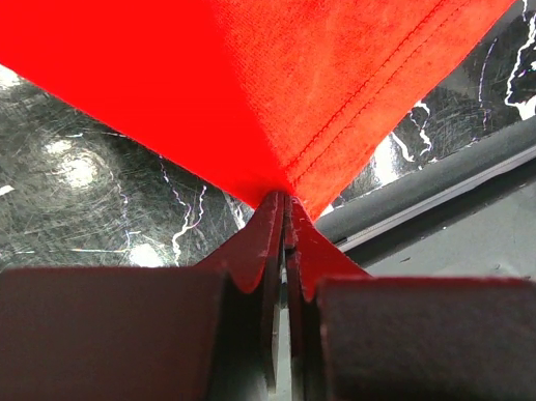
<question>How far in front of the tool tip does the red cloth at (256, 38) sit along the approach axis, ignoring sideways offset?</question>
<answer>~0.021 meters.</answer>
